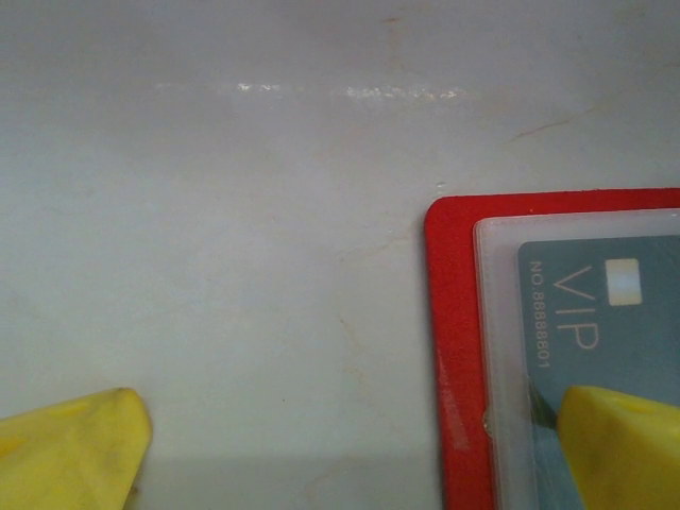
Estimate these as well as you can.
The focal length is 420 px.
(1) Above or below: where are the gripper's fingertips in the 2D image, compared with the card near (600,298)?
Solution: In the 2D image, the gripper's fingertips are below the card near (600,298).
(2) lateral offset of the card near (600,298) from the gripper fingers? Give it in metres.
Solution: From here, 0.06 m to the right.
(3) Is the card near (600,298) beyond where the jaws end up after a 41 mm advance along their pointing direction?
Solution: No.
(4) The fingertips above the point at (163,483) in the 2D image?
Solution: Yes.
